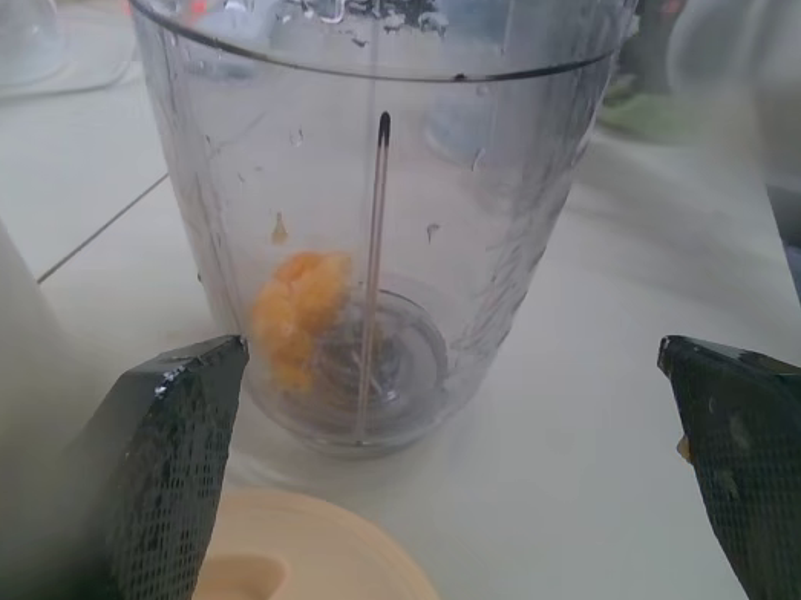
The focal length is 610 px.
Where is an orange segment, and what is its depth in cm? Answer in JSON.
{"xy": [299, 306], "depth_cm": 16.9}
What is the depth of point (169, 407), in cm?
6.9
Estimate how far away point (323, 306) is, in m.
0.17
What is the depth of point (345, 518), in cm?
18.7
